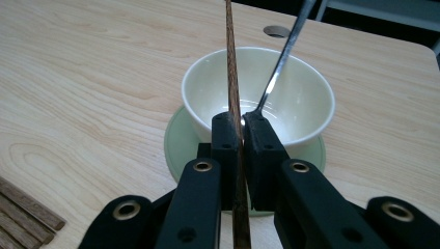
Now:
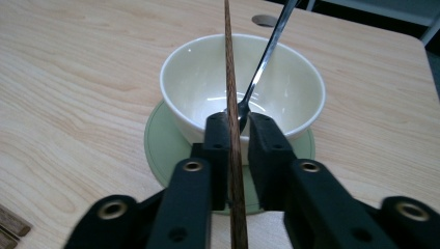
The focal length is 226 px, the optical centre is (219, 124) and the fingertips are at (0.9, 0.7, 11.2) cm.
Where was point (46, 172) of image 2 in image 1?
[77, 173]
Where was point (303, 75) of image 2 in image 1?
[313, 84]
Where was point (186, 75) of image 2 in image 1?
[204, 84]
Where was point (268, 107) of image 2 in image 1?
[280, 115]
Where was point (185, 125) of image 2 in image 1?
[205, 130]
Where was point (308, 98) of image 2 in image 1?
[319, 106]
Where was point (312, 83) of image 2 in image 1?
[322, 92]
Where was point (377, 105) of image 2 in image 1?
[386, 113]
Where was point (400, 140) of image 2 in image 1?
[409, 147]
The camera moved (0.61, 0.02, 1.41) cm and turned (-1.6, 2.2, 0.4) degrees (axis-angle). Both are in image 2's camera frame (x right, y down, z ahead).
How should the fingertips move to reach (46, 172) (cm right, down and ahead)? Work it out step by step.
Match in image 1: (77, 173)
Lens distortion: small
Corrected for the turn = (77, 173) rotated by (1.6, -2.2, -0.4) degrees = (66, 169)
Parallax in x = 66 - 46 = 20 px
Pixels from centre = 66 - 219 = -153 px
Depth = (focal length * move right - pixels from centre * move ahead) / parallax = (226 * 0.61 - (-153) * 1.41) / 20 = (137.86 - (-215.73)) / 20 = 353.59 / 20 = 17.7 cm
Right of the camera ≈ -13.7 cm
Down from the camera ≈ 3.8 cm
Offset = (right, down, depth) - fingertips = (-13.7, 3.8, 17.7) - (0.9, 0.7, 11.2) = (-14.6, 3.1, 6.5) cm
Between the fingers? no
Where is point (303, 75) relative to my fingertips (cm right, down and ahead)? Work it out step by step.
Match in image 1: (313, 84)
Lens distortion: small
Corrected for the turn = (313, 84) rotated by (1.6, -2.2, -0.4) degrees = (303, 77)
Parallax in y = 77 - 75 = 2 px, too small to triangulate
Depth ≈ 18.6 cm
Right of the camera = (x - centre x) * depth / focal length = (303 - 219) * 18.6 / 226 = 6.9 cm
Down from the camera = (y - centre y) * depth / focal length = (75 - 124) * 18.6 / 226 = -4.0 cm
Offset = (right, down, depth) - fingertips = (6.9, -4.0, 18.6) - (0.9, 0.7, 11.2) = (6.0, -4.7, 7.4) cm
Between the fingers? no
